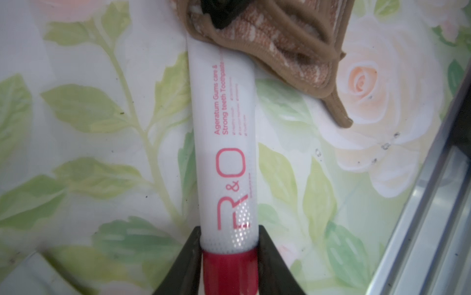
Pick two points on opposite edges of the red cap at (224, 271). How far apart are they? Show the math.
Real span: about 2.7 cm
Opposite edges: (203, 272), (257, 271)
Span in pixels = sqrt((257 - 203)^2 + (272 - 271)^2) = 54 px
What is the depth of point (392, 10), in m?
0.146
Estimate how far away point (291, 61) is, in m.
0.103
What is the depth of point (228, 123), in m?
0.087
